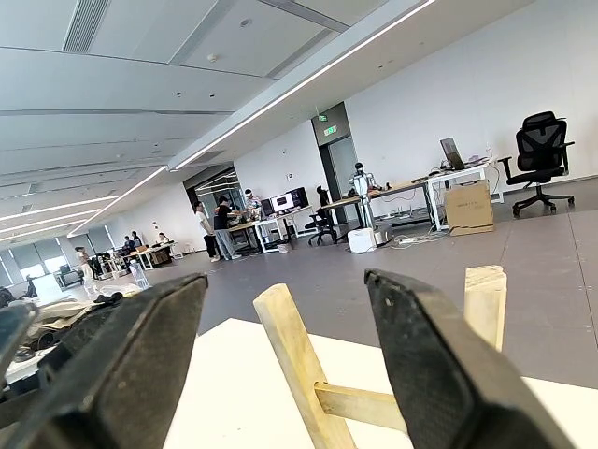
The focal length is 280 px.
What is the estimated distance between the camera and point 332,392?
181 millimetres

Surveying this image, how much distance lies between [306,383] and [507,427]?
0.536ft

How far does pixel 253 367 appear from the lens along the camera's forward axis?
539mm

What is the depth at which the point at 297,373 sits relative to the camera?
0.187 metres

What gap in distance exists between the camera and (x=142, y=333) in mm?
61

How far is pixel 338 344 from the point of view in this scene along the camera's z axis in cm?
51.2

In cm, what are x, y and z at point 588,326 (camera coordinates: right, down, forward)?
(124.6, 32.0, 118.0)

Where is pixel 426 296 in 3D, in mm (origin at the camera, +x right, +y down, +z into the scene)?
(32, 11, 68)

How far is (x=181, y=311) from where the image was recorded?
0.080m

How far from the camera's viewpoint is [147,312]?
0.065 metres

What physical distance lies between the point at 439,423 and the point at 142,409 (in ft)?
0.198

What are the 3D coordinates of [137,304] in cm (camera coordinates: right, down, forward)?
(-3.7, 1.3, 6.8)

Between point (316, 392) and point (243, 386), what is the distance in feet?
1.156

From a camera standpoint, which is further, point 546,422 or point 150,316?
point 150,316

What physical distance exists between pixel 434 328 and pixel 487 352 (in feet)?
0.035

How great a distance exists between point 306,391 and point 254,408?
0.966 ft

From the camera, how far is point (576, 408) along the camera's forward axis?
0.273 m

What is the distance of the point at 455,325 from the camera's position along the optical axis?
0.060 m
